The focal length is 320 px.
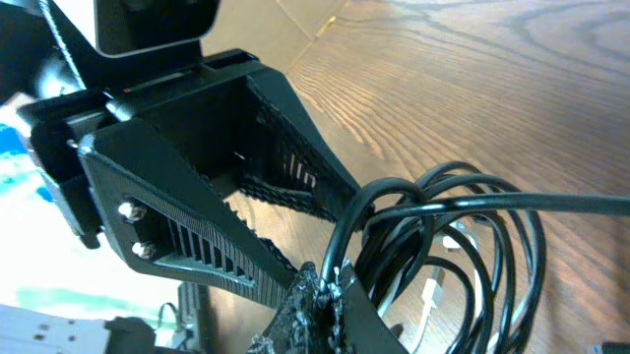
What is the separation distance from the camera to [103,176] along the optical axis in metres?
0.10

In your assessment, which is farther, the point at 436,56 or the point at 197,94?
the point at 436,56

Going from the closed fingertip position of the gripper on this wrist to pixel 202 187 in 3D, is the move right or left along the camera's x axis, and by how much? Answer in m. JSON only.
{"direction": "left", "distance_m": 0.034}

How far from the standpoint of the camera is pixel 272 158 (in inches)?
5.97

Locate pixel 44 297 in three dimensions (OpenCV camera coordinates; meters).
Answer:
(-0.767, 0.350, 0.907)

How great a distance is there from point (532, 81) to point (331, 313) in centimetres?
40.4

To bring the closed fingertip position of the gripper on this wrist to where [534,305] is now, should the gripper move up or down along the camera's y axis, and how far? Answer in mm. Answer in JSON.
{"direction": "down", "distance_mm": 59}

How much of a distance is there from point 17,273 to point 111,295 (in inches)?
9.55

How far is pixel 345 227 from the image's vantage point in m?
0.10

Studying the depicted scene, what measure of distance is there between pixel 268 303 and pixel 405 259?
0.174ft

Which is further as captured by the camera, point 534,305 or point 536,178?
point 536,178

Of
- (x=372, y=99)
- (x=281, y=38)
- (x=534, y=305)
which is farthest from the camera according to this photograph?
(x=281, y=38)

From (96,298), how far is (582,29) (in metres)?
1.27

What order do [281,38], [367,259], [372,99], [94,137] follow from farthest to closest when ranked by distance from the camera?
1. [281,38]
2. [372,99]
3. [367,259]
4. [94,137]

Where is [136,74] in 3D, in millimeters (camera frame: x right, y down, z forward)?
(-71, -41, 128)

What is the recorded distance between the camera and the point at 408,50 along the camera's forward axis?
54.6cm

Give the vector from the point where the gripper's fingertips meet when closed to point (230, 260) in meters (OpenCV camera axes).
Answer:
(-0.028, -0.006, 0.014)

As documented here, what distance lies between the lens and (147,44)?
10.7 cm

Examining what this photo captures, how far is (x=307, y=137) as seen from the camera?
0.431 ft

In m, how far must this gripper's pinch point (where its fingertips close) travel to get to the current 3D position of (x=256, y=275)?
0.02

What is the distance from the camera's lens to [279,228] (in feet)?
1.75

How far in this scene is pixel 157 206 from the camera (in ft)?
0.32

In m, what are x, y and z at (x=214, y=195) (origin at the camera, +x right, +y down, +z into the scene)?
(-0.030, 0.006, 0.099)

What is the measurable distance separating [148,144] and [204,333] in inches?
19.19

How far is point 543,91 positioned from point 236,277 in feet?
1.26

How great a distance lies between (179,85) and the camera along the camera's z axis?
124mm
